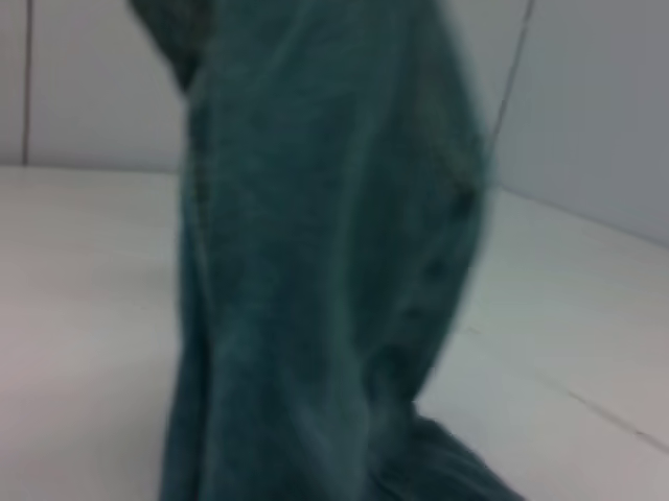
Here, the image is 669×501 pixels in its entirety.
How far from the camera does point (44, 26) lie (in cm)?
62.1

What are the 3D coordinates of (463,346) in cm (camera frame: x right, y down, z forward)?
(8.9, 6.9, 46.2)

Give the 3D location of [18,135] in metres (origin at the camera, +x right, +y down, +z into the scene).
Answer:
(-0.328, -0.119, 0.649)

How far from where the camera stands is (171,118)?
737 millimetres

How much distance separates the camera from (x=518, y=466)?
1.072 ft

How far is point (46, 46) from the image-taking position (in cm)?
62.9

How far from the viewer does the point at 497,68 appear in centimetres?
100.4

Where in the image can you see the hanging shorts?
(315, 262)

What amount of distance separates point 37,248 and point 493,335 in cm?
35.2

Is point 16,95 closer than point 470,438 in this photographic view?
No

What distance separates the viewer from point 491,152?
42.02 inches

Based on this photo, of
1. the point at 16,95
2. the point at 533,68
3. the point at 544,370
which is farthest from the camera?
the point at 533,68

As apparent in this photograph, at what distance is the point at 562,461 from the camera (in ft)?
1.115

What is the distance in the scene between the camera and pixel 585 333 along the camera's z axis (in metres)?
0.542

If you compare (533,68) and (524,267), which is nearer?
(524,267)

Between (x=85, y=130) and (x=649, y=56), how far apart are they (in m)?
0.738

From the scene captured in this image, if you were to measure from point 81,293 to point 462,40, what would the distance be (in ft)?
2.314

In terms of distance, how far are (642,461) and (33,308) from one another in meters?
0.363
